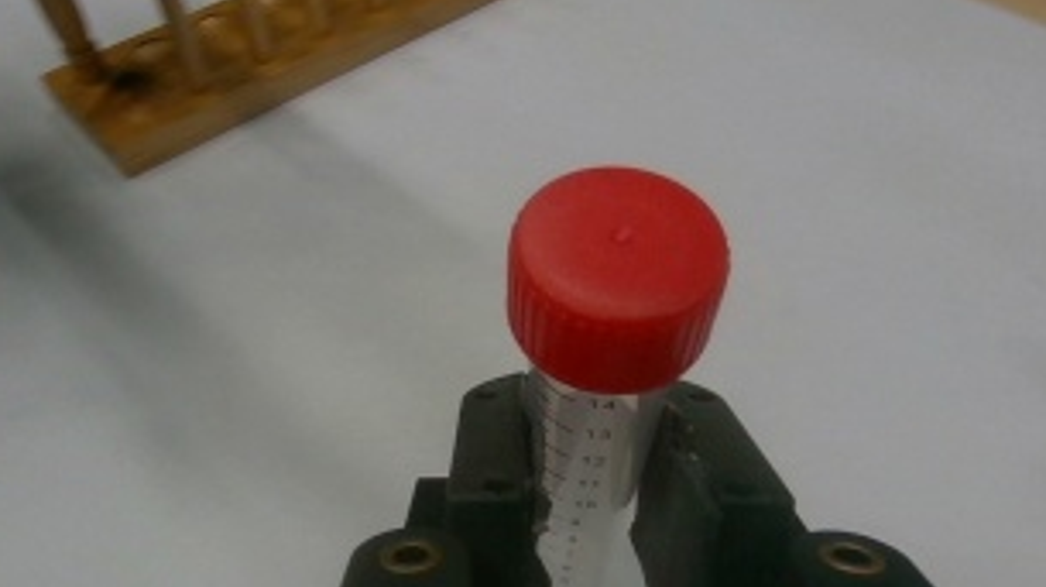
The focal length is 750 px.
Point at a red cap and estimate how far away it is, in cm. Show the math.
Pixel: (619, 238)
Edge pixels: (617, 169), (617, 393)
Apparent size = 393 - 169 = 224 px
True size ≈ 2.1 cm
Distance from the camera = focal length · true size / apparent size = 750 · 2.1 / 224 = 7.0 cm
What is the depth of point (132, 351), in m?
0.248
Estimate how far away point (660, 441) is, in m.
0.091
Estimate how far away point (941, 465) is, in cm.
22.5
